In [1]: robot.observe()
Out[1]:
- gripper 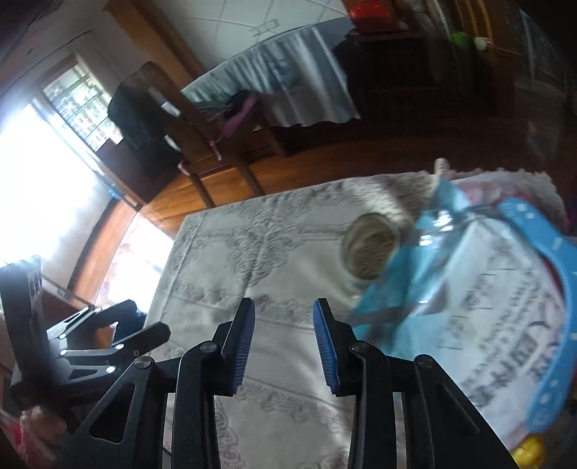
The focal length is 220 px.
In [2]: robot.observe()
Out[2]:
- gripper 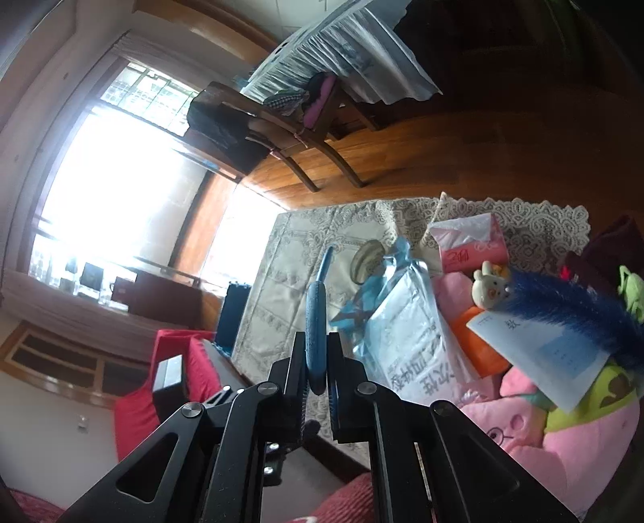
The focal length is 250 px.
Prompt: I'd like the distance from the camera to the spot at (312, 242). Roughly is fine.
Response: About 70 cm

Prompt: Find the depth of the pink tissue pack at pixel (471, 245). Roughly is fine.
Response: About 33 cm

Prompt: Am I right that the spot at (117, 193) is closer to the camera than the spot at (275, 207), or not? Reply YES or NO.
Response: NO

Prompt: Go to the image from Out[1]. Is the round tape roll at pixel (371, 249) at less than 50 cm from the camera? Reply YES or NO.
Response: YES

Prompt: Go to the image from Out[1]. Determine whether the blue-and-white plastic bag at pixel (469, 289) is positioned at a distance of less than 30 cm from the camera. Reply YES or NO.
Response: YES

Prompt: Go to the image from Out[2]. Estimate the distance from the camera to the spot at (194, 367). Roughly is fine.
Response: About 122 cm

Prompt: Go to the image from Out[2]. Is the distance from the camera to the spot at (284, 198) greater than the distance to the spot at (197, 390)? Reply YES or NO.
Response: YES

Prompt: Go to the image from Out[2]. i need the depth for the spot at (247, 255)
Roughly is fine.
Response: About 202 cm

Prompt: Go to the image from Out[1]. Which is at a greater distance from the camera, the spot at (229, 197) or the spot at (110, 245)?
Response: The spot at (110, 245)

